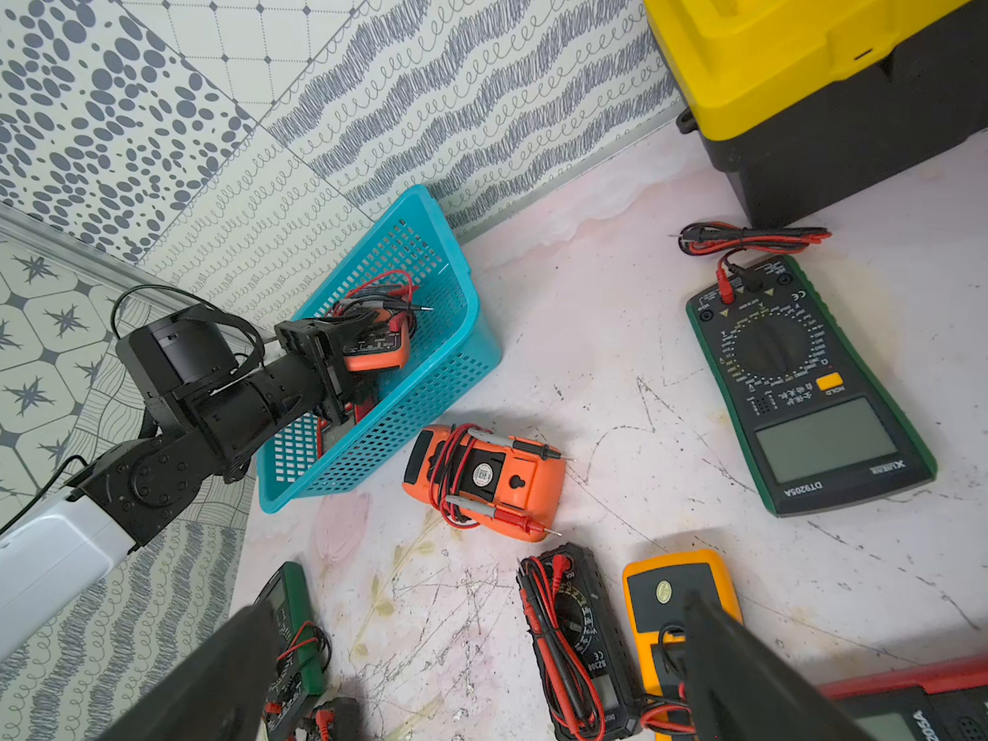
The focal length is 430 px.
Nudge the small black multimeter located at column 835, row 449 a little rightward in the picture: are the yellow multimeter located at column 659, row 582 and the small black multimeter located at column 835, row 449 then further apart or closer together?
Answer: further apart
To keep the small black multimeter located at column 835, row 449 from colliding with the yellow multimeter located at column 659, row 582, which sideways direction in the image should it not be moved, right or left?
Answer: left
